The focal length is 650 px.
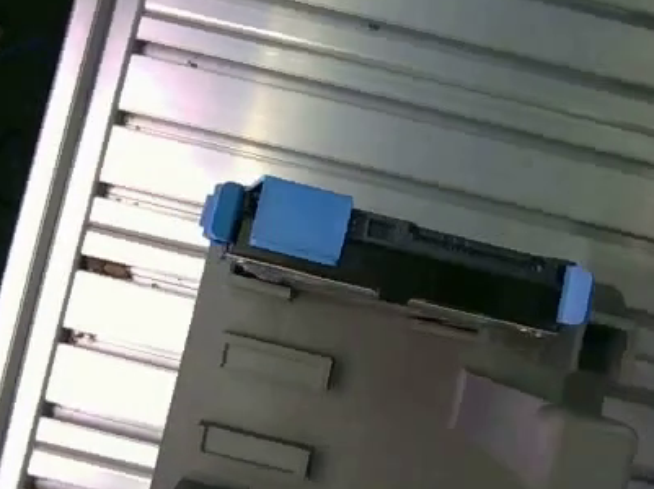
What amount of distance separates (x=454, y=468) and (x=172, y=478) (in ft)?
0.477

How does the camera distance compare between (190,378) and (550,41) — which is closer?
(190,378)

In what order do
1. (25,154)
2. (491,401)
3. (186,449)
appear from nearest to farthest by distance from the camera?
(491,401)
(186,449)
(25,154)

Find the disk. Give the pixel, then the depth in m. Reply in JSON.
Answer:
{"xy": [439, 274], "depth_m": 0.191}

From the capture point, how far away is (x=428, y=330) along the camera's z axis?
0.332m

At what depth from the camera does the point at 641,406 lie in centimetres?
34.7

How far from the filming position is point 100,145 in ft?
1.139

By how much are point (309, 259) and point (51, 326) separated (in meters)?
0.210

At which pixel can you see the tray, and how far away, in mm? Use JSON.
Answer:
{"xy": [341, 427], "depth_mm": 329}

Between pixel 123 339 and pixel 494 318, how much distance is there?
0.716 feet

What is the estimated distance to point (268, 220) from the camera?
0.185 metres

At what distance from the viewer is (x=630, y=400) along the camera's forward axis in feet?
1.138

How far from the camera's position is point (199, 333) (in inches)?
13.03

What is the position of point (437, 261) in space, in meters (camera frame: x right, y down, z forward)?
(0.032, 0.005, 0.191)

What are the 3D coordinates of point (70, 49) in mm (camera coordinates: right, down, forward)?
(-139, -106, 351)

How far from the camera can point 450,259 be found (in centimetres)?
19.1

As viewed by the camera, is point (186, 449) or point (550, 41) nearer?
point (186, 449)

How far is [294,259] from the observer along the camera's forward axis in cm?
18.6

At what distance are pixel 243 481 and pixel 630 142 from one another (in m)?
0.274
